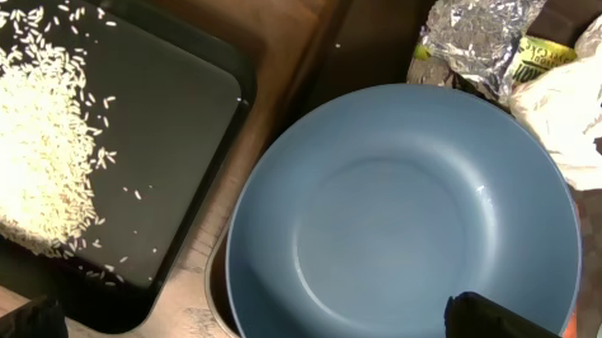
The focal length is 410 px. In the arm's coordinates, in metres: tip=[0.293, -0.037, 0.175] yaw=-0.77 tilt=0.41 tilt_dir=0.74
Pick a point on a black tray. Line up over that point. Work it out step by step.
Black tray: pixel (178, 75)
Where the gripper would land: (245, 218)
Error right in the picture ≈ -0.045 m
Error up in the picture ≈ 0.088 m
Picture right, in the arm's axes = (cos(yaw), sin(yaw)) = (cos(-0.77), sin(-0.77)) = (0.718, -0.696)
Picture up, in the arm's axes = (-sin(yaw), cos(yaw)) = (0.696, 0.718)
Move = error right × picture right + error up × picture up = -0.045 × (0.718, -0.696) + 0.088 × (0.696, 0.718) = (0.029, 0.095) m
New position = tip + move = (0.293, -0.037) + (0.029, 0.095) = (0.322, 0.058) m
Length of the move = √(0.029² + 0.095²) = 0.099 m
Already lined up (within 0.02 m)? 0.099 ≥ 0.02, so no
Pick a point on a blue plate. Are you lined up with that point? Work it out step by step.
Blue plate: pixel (407, 209)
Where the gripper would land: (245, 218)
Error right in the picture ≈ 0.109 m
Error up in the picture ≈ 0.001 m
Picture right, in the arm's axes = (cos(yaw), sin(yaw)) = (cos(-0.77), sin(-0.77)) = (0.718, -0.696)
Picture up, in the arm's axes = (-sin(yaw), cos(yaw)) = (0.696, 0.718)
Move = error right × picture right + error up × picture up = 0.109 × (0.718, -0.696) + 0.001 × (0.696, 0.718) = (0.079, -0.075) m
New position = tip + move = (0.293, -0.037) + (0.079, -0.075) = (0.372, -0.112) m
Length of the move = √(0.079² + (-0.075)²) = 0.109 m
Lined up (within 0.02 m)? 0.109 ≥ 0.02, so no
